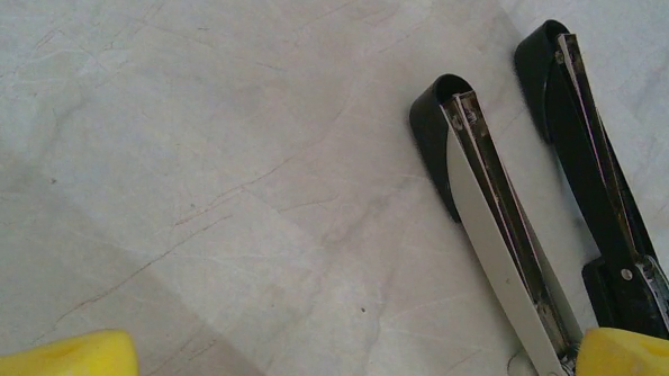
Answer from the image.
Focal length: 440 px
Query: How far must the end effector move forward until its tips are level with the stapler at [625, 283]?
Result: 0.120 metres.
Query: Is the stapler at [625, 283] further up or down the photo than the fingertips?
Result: Up.
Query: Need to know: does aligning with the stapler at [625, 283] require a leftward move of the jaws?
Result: No.
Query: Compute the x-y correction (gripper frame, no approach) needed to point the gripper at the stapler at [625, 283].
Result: 0.146 metres to the right, 0.077 metres down.
